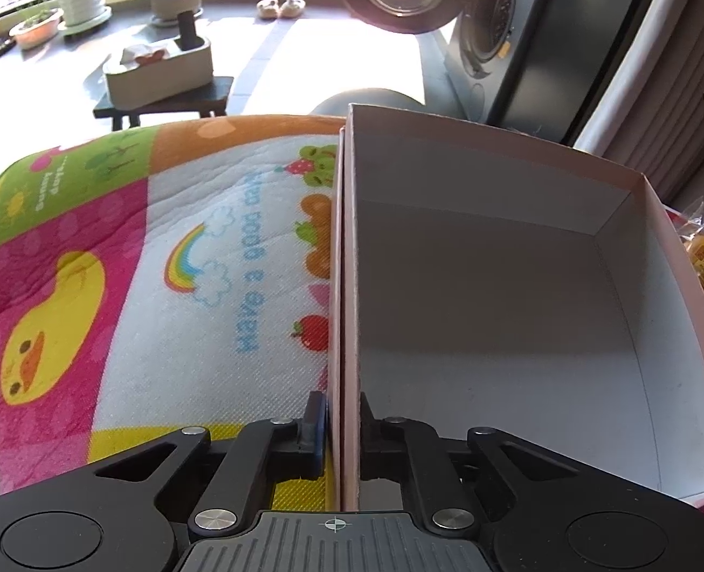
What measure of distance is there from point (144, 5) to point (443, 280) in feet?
7.69

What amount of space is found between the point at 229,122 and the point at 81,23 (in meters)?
2.15

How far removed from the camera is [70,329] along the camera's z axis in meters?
0.21

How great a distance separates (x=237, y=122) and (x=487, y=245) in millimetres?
200

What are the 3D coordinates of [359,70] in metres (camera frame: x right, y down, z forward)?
(0.033, -0.775, 1.315)

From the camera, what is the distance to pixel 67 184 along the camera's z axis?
0.27 metres

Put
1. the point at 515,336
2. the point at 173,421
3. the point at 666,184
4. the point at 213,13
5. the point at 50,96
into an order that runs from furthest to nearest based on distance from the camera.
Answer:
the point at 213,13
the point at 50,96
the point at 666,184
the point at 515,336
the point at 173,421

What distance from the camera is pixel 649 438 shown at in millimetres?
179

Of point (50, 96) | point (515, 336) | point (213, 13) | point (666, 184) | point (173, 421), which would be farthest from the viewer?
point (213, 13)

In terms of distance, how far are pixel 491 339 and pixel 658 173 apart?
2.102ft

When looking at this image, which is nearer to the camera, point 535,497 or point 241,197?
point 535,497

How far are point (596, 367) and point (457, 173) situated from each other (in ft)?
0.46

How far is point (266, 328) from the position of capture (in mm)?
188

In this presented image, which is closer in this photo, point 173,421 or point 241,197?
point 173,421

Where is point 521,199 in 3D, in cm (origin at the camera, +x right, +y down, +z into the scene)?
(10.9, -5.7, 24.3)

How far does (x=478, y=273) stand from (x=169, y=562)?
0.21 metres

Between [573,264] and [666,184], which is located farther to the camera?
[666,184]

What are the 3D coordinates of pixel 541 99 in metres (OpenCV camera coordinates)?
(0.387, -0.385, 0.704)

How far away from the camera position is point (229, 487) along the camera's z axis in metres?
0.07

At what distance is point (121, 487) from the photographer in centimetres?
6.1

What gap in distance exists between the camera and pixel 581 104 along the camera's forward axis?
57.5cm

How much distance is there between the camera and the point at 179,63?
2.187 ft

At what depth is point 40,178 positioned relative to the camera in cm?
27.3
